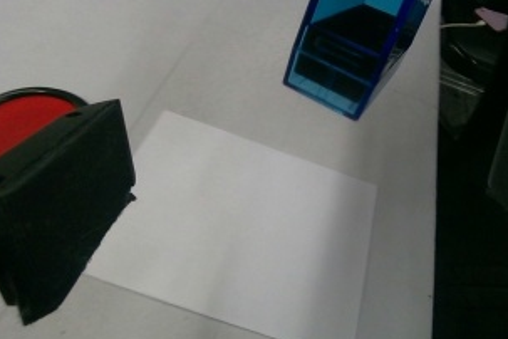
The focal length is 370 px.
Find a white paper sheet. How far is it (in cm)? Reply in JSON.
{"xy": [240, 232], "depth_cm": 20.3}
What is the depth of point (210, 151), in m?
0.227
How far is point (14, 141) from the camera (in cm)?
19.2
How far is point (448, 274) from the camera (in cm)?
22.8
